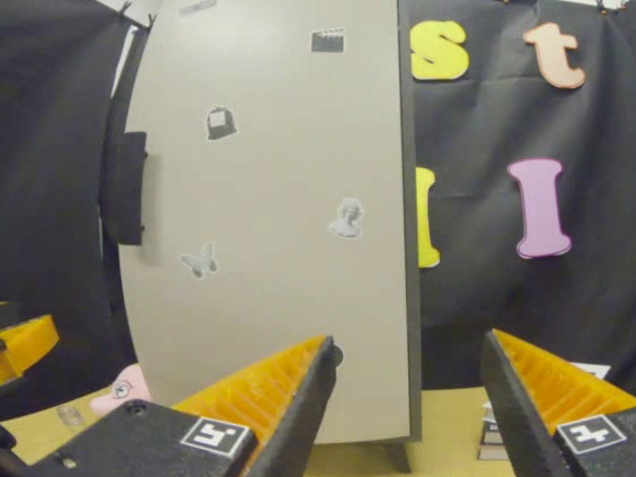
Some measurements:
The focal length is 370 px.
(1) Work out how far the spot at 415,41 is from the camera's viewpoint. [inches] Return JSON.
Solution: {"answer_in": 32.3}
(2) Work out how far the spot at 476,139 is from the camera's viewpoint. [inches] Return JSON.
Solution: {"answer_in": 31.0}
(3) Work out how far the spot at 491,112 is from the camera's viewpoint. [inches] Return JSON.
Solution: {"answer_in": 30.5}
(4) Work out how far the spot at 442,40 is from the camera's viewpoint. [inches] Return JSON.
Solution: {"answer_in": 31.6}
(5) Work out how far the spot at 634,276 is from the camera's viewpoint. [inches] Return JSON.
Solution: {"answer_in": 25.4}
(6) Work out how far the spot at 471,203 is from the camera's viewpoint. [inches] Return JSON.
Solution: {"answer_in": 31.2}
